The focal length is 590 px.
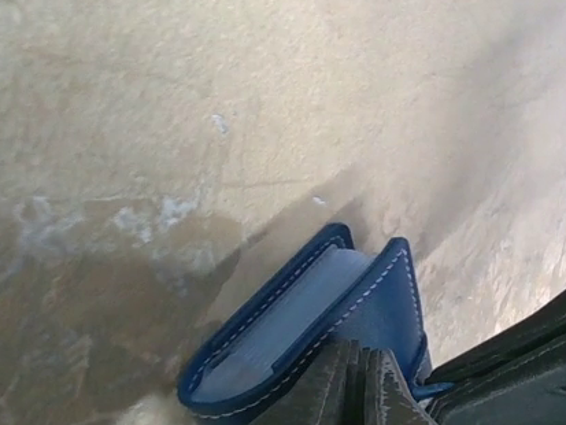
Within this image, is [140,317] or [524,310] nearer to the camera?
[140,317]

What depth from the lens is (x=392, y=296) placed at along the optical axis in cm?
16.1

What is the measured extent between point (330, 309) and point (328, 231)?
0.122 ft

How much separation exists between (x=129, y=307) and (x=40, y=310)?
0.019 m

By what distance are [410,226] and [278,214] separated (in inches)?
2.94

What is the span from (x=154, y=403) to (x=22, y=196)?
58 mm

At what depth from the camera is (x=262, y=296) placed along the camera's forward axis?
6.37 inches

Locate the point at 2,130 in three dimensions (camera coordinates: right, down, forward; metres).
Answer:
(-0.046, -0.013, 0.110)

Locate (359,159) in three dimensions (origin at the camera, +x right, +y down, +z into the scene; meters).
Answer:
(0.025, -0.017, 0.189)

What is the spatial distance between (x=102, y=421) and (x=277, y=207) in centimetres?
6.7

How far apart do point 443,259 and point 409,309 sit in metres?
0.083

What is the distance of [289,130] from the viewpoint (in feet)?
0.532

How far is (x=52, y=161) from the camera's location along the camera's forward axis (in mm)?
117

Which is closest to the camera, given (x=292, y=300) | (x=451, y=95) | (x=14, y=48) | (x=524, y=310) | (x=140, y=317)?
(x=14, y=48)

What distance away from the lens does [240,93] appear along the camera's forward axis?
148 mm

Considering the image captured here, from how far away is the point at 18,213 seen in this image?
0.114m

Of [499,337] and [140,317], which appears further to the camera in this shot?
[499,337]

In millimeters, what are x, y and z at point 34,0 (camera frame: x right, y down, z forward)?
(-41, -35, 110)

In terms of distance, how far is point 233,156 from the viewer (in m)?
0.149

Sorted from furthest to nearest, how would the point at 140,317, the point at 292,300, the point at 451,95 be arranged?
the point at 451,95 → the point at 292,300 → the point at 140,317

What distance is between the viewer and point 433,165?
22.6cm

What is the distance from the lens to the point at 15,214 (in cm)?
11.4

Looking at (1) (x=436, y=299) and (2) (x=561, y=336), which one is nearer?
(2) (x=561, y=336)
